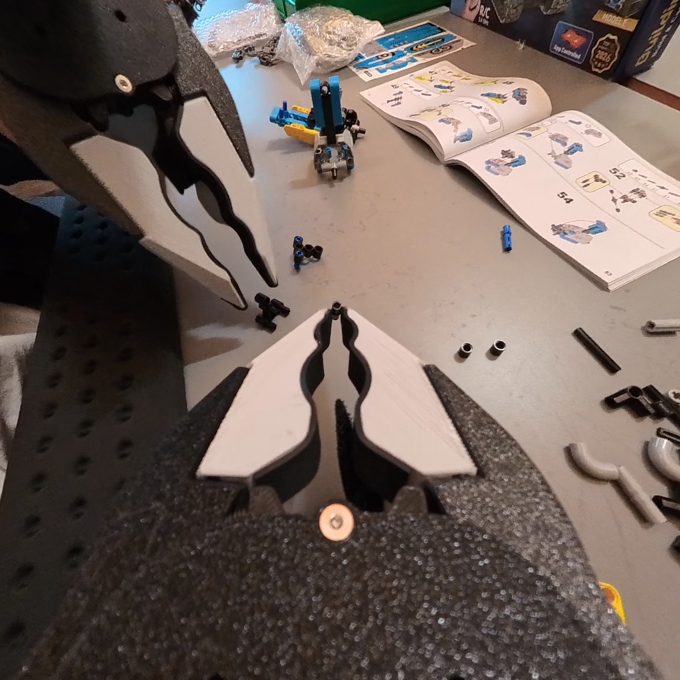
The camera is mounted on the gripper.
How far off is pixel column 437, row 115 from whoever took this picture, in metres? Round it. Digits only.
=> 0.29
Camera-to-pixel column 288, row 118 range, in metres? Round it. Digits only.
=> 0.31
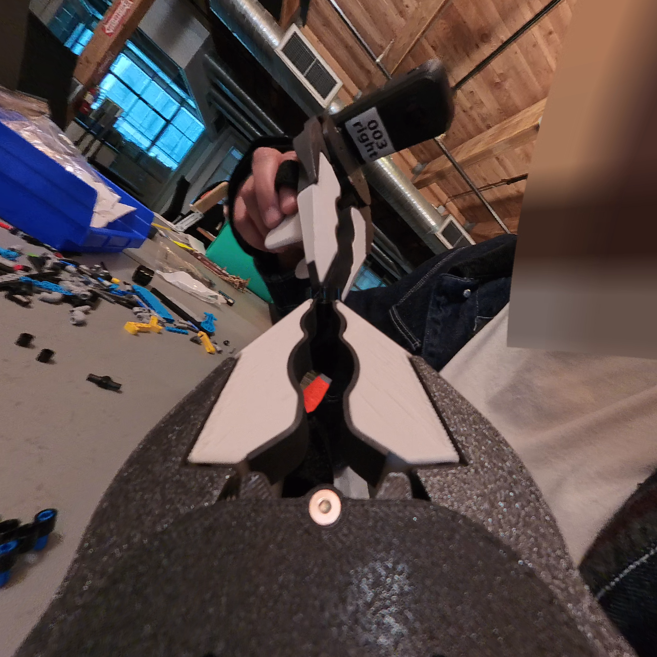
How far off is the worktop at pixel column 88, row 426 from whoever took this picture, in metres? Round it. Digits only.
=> 0.19
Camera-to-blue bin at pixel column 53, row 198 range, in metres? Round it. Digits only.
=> 0.35
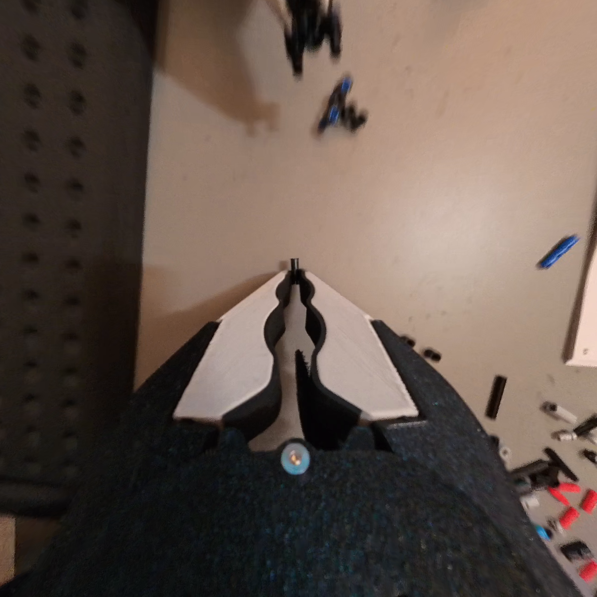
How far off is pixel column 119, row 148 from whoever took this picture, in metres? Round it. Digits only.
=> 0.14
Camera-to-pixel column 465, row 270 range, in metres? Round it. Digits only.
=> 0.16
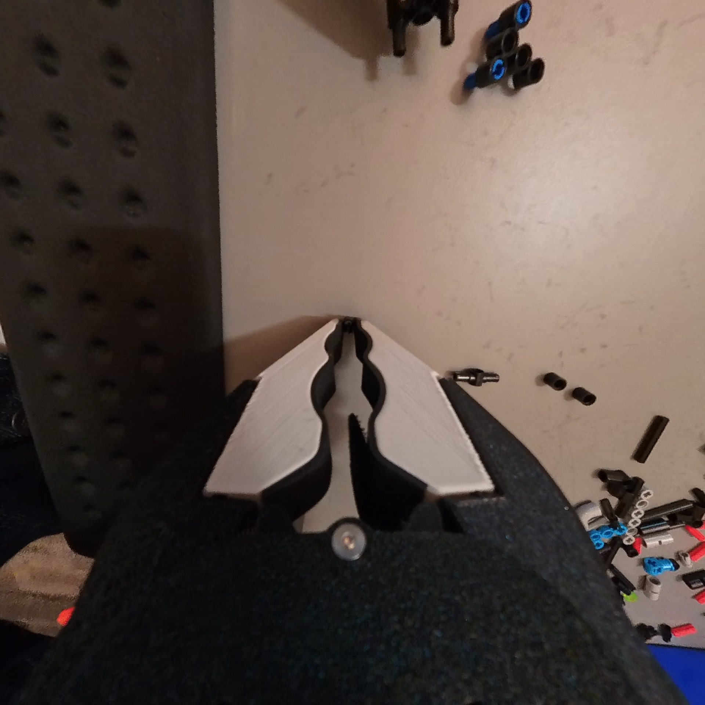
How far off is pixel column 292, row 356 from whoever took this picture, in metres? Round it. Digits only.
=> 0.11
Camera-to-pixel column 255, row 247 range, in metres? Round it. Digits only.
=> 0.14
